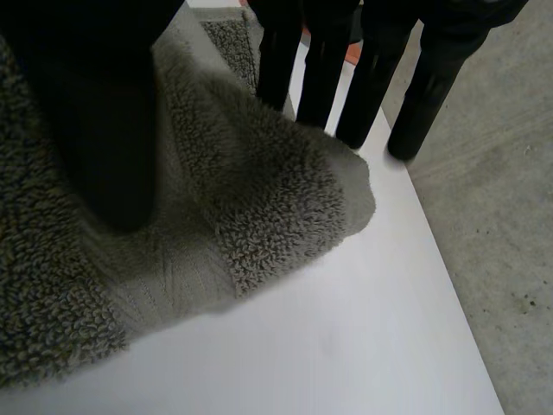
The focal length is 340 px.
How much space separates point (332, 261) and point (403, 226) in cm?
19.2

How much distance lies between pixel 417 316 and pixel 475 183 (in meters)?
0.256

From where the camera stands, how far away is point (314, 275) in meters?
0.205

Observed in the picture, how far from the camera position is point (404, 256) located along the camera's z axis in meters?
0.348

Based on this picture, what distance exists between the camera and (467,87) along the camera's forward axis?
1.628 feet

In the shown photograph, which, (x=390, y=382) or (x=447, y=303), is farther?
(x=447, y=303)

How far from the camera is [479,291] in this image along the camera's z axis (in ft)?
1.464

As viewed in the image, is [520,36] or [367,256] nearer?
[367,256]

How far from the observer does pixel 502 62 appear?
471 mm

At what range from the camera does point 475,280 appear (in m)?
0.451

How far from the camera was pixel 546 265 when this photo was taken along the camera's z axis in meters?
0.406

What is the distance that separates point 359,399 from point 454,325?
10.36 inches

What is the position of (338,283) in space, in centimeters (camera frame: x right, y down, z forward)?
(4.2, 5.1, 22.3)

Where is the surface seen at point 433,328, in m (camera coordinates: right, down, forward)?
(0.155, 0.120, 0.328)

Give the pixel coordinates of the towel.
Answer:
(260,199)

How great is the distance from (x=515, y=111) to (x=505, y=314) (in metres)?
0.266

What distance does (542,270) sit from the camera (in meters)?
0.408
